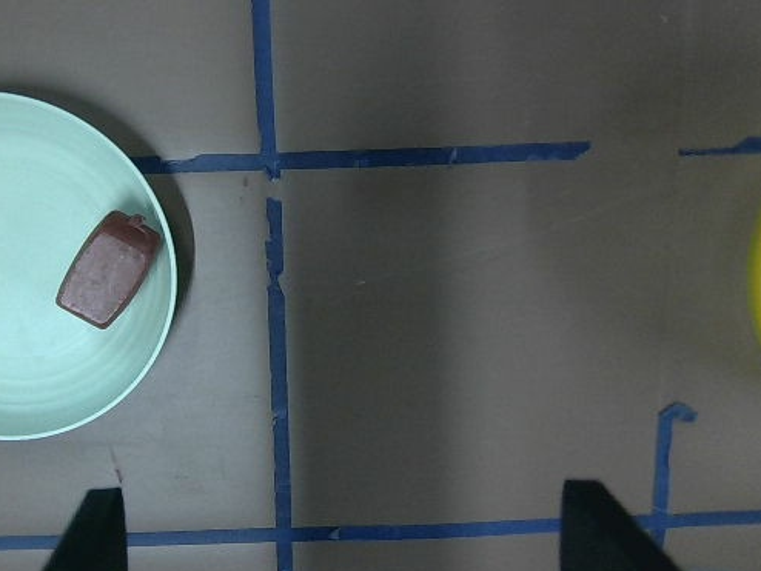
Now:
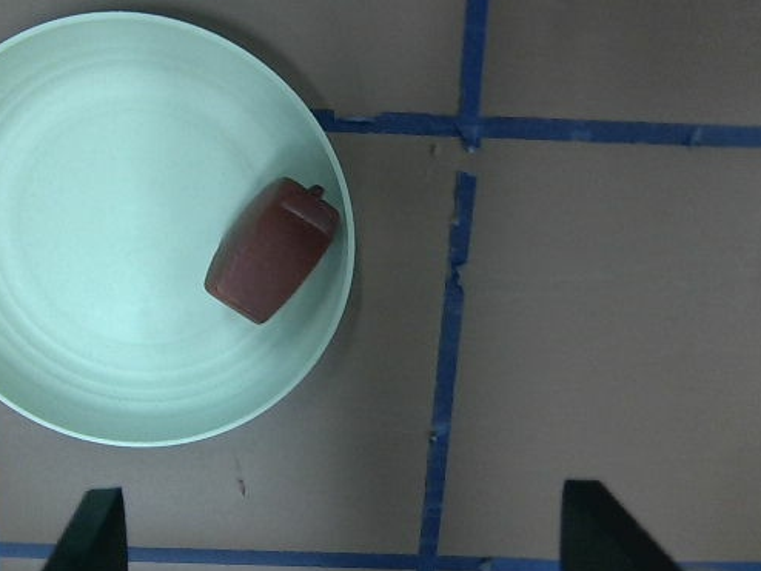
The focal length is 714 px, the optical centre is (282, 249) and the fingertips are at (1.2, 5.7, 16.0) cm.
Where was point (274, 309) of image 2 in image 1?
[113, 315]
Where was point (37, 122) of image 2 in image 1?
out of view
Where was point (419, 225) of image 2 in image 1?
[241, 243]
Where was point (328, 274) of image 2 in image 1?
[163, 286]
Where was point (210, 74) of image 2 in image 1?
[53, 135]
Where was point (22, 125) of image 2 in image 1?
out of view
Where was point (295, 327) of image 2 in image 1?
[143, 332]
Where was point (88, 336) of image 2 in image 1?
out of view
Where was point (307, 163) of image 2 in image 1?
[136, 199]
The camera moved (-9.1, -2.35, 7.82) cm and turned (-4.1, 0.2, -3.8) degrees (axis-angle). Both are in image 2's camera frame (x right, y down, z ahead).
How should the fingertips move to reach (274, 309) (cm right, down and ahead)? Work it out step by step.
Match in image 1: (113, 315)
Lens distortion: small
Corrected for the turn = (113, 315) rotated by (4.1, -0.2, 3.8) degrees = (109, 252)
Shift in x = 109 - 274 = -165 px
Pixels from centre = 109 - 282 = -173 px
Depth = (focal length × move right - pixels from centre × move ahead) / shift = (714 × (-9.1) - (-173) × 7.82) / (-165) = (-6497.4 - (-1352.86)) / (-165) = -5144.54 / (-165) = 31.2 cm
Right of the camera = (x - centre x) × depth / focal length = (274 - 282) × 31.2 / 714 = -0.3 cm
Down from the camera = (y - centre y) × depth / focal length = (309 - 249) × 31.2 / 714 = 2.6 cm
Offset = (right, down, depth) - fingertips = (-0.3, 2.6, 31.2) - (1.2, 5.7, 16.0) = (-1.5, -3.1, 15.2) cm
Is that point where the fingertips would close? no
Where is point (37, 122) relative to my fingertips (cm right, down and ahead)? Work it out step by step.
Match in image 1: out of view, so can't triangulate
Estimated depth ≈ 32.4 cm
Right of the camera = (x - centre x) × depth / focal length = (37 - 282) × 32.4 / 714 = -11.1 cm
Down from the camera = (y - centre y) × depth / focal length = (122 - 249) × 32.4 / 714 = -5.8 cm
Offset = (right, down, depth) - fingertips = (-11.1, -5.8, 32.4) - (1.2, 5.7, 16.0) = (-12.3, -11.5, 16.4) cm
Is that point where the fingertips would close? no
